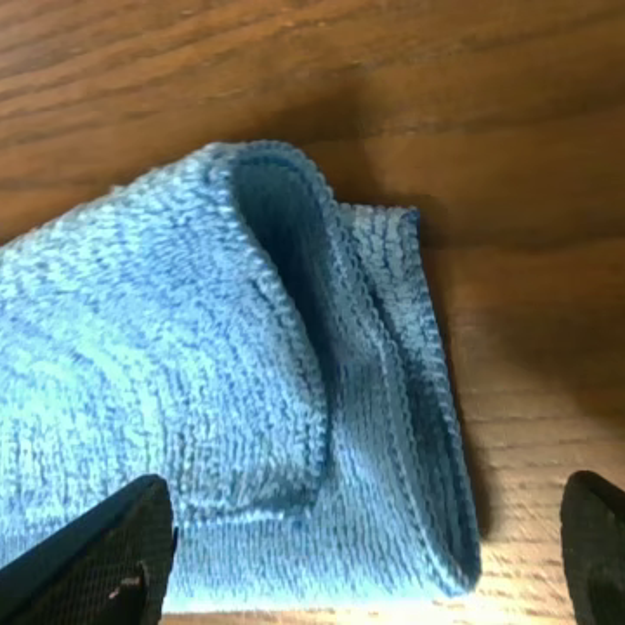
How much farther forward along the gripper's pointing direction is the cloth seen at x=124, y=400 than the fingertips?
Looks like 5.3 cm.

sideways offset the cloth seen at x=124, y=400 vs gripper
It comes to 6.2 cm to the left.

